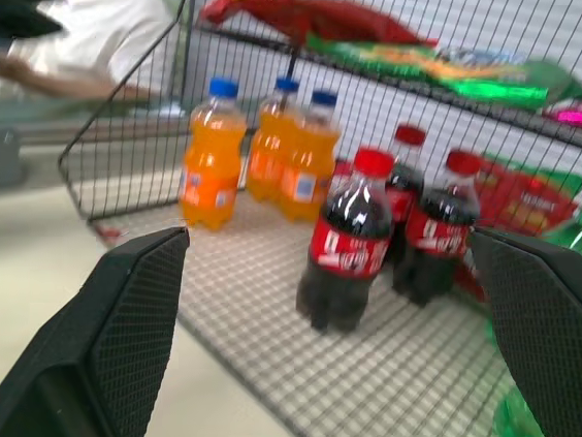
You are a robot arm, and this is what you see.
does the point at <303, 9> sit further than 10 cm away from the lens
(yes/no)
Yes

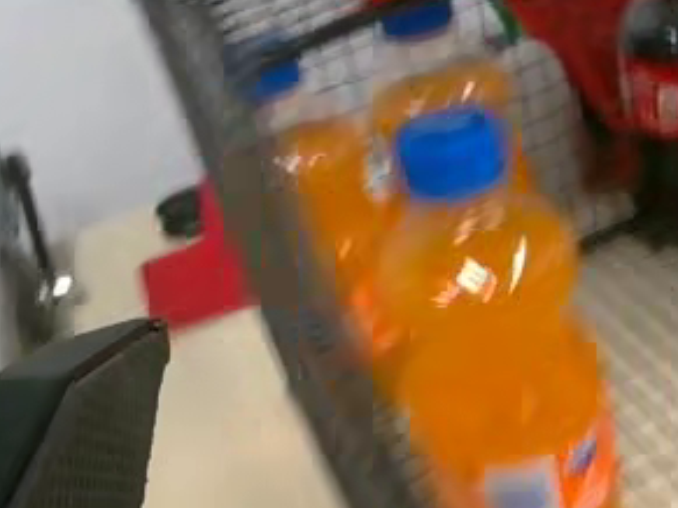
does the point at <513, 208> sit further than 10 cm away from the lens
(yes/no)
Yes

